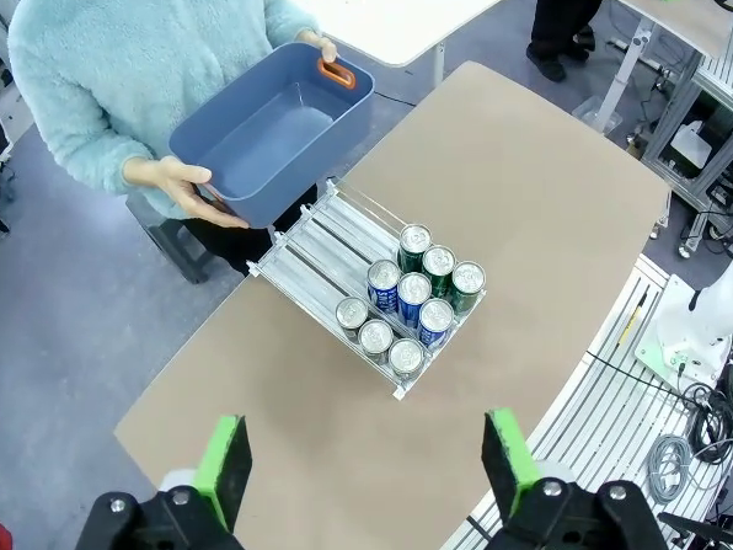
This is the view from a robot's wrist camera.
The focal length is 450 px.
Q: Tell me how far into the scene the empty dark blue tub located at (268, 131) sits, measured from the camera. [cm]
A: 68.2 cm
Q: Is the white dispenser located at (298, 273) out past 170 cm from the camera? Return a boolean.
A: false
Q: what depth is the point at (206, 409) at
[cm]
A: 75.3 cm
Q: Is the point at (648, 118) or the point at (627, 261) the nearer one?
A: the point at (627, 261)
Q: Range to the point at (167, 398)? [cm]
A: 76.3 cm
Q: what depth is the point at (71, 358) at
[cm]
A: 173.0 cm
